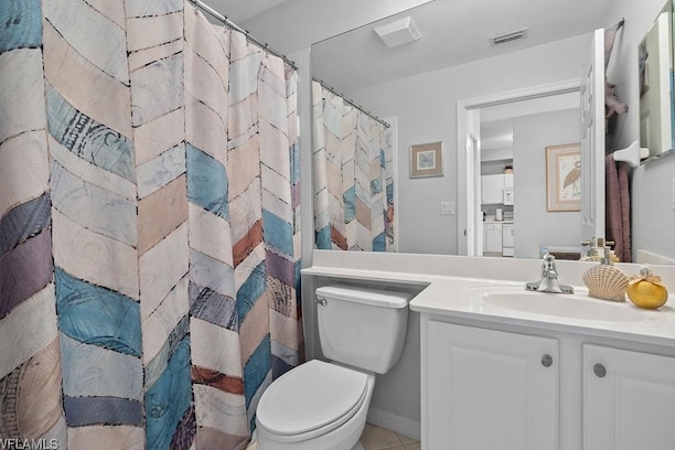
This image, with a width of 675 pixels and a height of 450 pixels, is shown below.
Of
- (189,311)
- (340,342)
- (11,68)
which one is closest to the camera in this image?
(11,68)

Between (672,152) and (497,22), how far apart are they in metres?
0.83

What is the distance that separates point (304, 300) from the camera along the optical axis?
1916mm

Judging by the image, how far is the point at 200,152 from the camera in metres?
1.33

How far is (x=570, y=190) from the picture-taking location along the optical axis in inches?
52.4

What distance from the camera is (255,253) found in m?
1.55

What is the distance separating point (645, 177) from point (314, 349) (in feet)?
5.49

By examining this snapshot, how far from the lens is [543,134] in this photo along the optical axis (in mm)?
1363

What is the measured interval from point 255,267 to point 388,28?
1.34 meters

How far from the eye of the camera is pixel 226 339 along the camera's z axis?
1.38 m

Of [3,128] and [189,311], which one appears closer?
[3,128]

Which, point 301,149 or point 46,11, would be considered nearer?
point 46,11

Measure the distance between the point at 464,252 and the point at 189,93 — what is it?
1.34 m

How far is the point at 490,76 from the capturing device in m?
1.45

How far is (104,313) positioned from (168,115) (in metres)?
0.71

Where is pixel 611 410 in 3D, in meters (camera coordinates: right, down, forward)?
(0.70, 0.47, 0.86)

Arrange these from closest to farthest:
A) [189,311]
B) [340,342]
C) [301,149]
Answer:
[189,311] → [340,342] → [301,149]

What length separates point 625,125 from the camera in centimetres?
124

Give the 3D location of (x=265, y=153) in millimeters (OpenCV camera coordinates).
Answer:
(-354, -348, 1622)

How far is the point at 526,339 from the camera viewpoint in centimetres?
95

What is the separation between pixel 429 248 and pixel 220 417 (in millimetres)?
1180

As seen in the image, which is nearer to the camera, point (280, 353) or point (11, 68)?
point (11, 68)

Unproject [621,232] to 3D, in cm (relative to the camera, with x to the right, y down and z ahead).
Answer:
(106, 3, 125)
